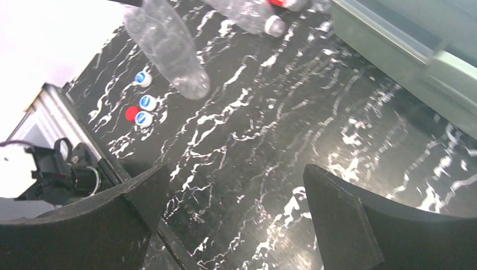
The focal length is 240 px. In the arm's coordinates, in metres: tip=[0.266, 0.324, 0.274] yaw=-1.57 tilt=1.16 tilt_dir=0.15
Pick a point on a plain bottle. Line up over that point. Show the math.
Plain bottle: pixel (154, 25)
Where the gripper would land: (290, 189)
Error right in the image ≈ -0.126 m
Error up in the image ≈ 0.191 m
Image right, in the arm's axes = (cos(yaw), sin(yaw)) = (cos(-1.57), sin(-1.57)) = (0.001, -1.000)
Image up, in the arm's axes = (-sin(yaw), cos(yaw)) = (1.000, 0.001)
Move = error right * image right + error up * image up = -0.126 * (0.001, -1.000) + 0.191 * (1.000, 0.001) = (0.191, 0.126) m
Goal = tip + move = (0.266, 0.324) + (0.191, 0.126) = (0.457, 0.450) m
Length of the move = sqrt(0.191^2 + 0.126^2) = 0.229 m
Lined up before the move (within 0.02 m)? 0.229 >= 0.02, so no
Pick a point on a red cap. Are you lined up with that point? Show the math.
Red cap: pixel (133, 111)
Where the gripper would land: (290, 189)
Error right in the image ≈ -0.307 m
Error up in the image ≈ 0.167 m
Image right, in the arm's axes = (cos(yaw), sin(yaw)) = (cos(-1.57), sin(-1.57)) = (0.001, -1.000)
Image up, in the arm's axes = (-sin(yaw), cos(yaw)) = (1.000, 0.001)
Move = error right * image right + error up * image up = -0.307 * (0.001, -1.000) + 0.167 * (1.000, 0.001) = (0.167, 0.307) m
Goal = tip + move = (0.266, 0.324) + (0.167, 0.307) = (0.433, 0.631) m
Length of the move = sqrt(0.167^2 + 0.307^2) = 0.349 m
Lined up (within 0.02 m)? 0.349 >= 0.02, so no
